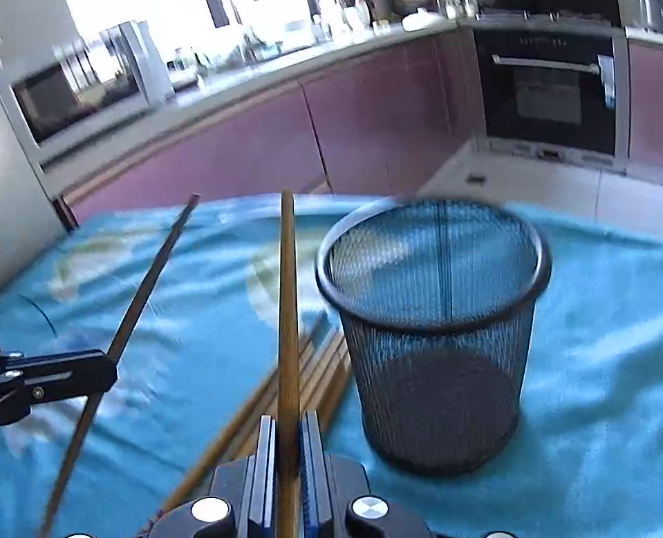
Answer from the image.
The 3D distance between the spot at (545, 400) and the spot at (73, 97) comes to 102.6 centimeters.
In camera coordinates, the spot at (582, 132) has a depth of 191.2 centimeters.
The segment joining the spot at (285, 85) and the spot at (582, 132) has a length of 170.1 centimeters.
